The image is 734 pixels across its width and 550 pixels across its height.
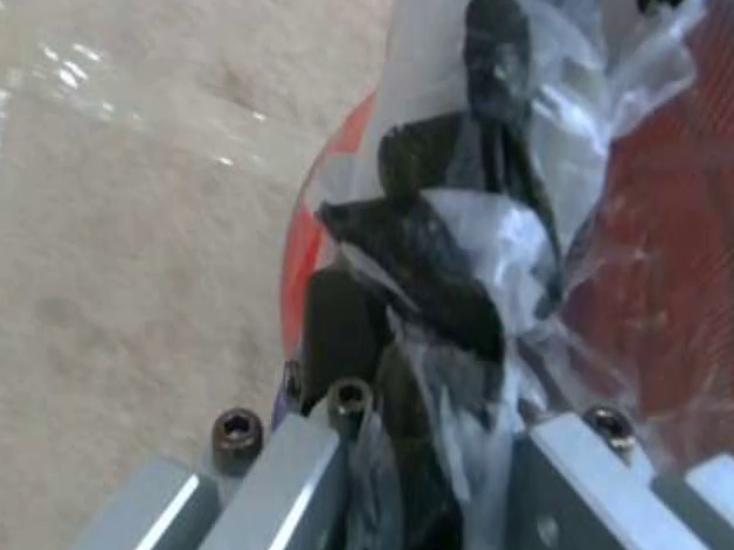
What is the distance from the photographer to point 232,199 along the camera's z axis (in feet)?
1.62

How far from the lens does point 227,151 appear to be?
0.50 meters

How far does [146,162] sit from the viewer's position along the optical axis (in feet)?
1.52

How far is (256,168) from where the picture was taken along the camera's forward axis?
0.51 metres

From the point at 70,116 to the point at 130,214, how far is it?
7.6 centimetres

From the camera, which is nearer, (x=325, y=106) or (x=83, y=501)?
(x=83, y=501)

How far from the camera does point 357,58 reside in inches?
22.07

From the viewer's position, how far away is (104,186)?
0.45m

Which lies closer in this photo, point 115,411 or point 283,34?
point 115,411

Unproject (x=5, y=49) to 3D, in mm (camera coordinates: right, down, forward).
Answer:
(-288, -135, 425)

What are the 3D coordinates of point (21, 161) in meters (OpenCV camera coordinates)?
(-0.272, -0.067, 0.423)

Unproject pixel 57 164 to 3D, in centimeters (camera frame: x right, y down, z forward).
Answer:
(-24.8, -6.7, 43.4)

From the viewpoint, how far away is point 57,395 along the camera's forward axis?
1.360 ft

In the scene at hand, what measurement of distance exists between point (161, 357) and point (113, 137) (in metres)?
0.14

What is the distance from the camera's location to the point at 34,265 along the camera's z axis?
418mm

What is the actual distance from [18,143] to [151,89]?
0.361ft

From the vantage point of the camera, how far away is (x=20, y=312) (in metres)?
0.41

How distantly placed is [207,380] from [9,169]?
0.649ft

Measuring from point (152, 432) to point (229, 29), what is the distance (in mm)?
275

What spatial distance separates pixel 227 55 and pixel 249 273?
0.15m
